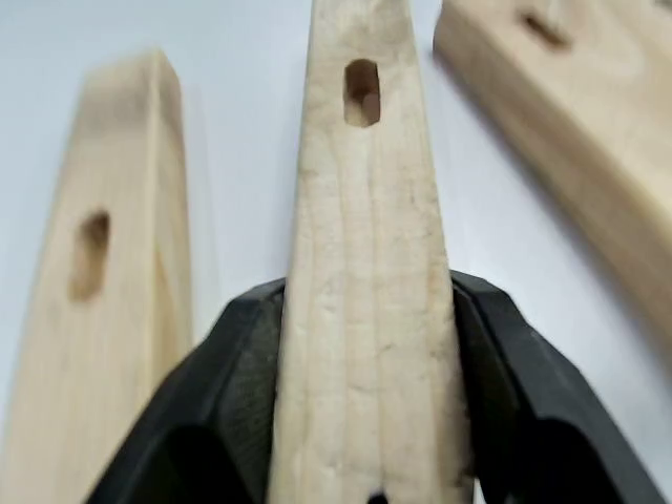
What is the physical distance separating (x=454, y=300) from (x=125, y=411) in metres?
0.090

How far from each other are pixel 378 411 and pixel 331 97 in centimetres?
9.4

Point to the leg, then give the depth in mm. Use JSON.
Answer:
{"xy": [368, 232], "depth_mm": 82}

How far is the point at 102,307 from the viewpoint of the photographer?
0.327 ft

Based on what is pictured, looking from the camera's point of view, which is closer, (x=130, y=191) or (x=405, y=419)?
(x=405, y=419)

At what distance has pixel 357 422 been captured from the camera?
6.4cm

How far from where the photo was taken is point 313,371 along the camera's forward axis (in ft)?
0.227

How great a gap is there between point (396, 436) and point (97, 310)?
0.097 m

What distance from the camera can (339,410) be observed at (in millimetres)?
66

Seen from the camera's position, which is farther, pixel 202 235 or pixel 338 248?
pixel 202 235

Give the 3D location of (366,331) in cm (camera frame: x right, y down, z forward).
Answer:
(0.5, 1.4, 7.2)

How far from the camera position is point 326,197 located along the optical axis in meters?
0.088

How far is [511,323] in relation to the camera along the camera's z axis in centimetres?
6.1

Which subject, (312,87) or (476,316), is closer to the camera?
(476,316)

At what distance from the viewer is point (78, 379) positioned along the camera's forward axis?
3.56 inches

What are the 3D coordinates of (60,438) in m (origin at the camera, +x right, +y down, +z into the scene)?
(-0.077, 0.046, 0.084)

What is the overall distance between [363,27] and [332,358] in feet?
0.385

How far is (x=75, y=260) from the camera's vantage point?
4.29 inches
